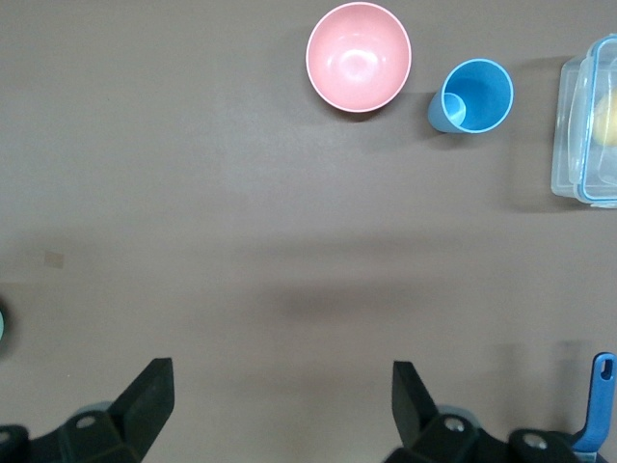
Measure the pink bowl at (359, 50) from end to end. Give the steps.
Physical span ≈ 13.5 cm
Edge pixels: (320, 95), (397, 18)
Apparent span = sqrt((397 - 320)^2 + (95 - 18)^2) = 109 px
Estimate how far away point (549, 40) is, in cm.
51.9
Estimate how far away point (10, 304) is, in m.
0.589
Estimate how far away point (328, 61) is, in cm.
51.0
